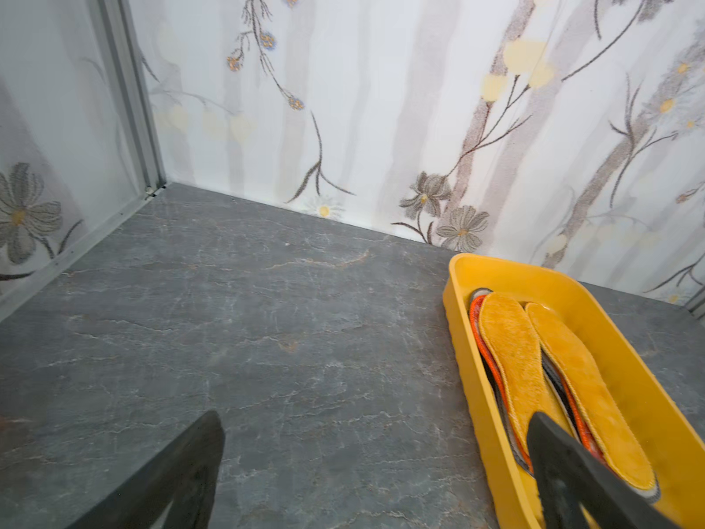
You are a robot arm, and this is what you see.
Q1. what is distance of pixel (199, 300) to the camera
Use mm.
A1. The camera is 379 mm from pixel (199, 300).

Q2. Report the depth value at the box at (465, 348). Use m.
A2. Looks like 0.331 m.

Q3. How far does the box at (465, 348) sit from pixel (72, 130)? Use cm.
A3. The distance is about 60.7 cm.

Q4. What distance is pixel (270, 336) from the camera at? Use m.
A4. About 0.361 m.

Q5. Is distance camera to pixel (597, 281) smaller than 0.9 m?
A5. Yes

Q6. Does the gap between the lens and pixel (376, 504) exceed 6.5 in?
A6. Yes

